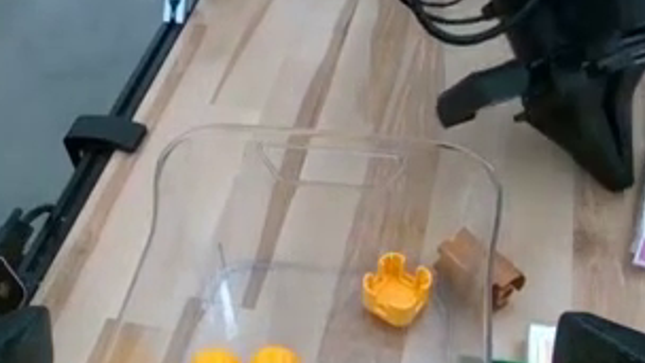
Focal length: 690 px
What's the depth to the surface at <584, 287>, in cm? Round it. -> 42 centimeters
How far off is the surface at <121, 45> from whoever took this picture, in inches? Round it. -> 77 inches
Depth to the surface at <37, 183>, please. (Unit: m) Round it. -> 1.60 meters
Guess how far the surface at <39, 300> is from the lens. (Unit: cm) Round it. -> 42 centimeters
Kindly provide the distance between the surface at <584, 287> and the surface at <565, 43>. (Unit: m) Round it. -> 0.15 meters
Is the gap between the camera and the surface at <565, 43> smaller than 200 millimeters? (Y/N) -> N
